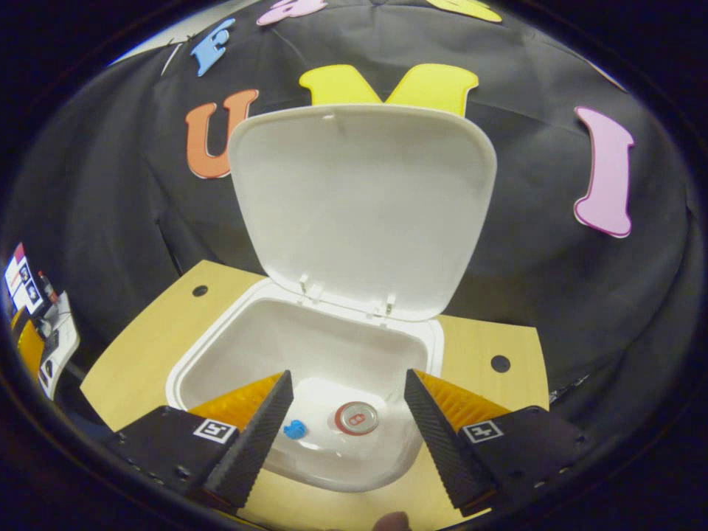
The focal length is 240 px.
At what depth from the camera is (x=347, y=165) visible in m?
0.133

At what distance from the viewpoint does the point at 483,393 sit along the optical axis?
35.8 centimetres

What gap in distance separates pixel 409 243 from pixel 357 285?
0.229 feet

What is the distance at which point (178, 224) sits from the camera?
686 mm

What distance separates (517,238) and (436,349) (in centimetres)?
34.0

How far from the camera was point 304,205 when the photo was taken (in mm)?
165

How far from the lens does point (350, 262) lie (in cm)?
18.9

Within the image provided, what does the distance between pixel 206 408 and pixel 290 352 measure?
23.1cm

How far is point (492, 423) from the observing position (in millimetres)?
60

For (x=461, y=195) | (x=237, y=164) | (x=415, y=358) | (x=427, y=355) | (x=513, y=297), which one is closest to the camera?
(x=461, y=195)

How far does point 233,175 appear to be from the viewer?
0.161 m

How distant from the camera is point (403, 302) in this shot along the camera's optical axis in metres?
0.200

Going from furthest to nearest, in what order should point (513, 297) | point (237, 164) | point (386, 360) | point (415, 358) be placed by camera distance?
1. point (513, 297)
2. point (386, 360)
3. point (415, 358)
4. point (237, 164)

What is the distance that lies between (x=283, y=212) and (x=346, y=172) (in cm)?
6.6

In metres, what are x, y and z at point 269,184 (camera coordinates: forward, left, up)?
(0.160, 0.063, 0.070)

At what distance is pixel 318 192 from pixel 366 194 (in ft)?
0.112

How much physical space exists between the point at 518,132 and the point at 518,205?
0.517 feet

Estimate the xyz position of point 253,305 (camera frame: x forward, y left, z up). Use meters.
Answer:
(0.221, 0.103, -0.046)

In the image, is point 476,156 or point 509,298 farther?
point 509,298

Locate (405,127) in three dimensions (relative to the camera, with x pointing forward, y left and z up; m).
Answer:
(0.104, -0.028, 0.085)

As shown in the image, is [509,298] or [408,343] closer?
[408,343]

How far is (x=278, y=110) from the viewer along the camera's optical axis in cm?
39.5

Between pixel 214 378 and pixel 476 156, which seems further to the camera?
pixel 214 378
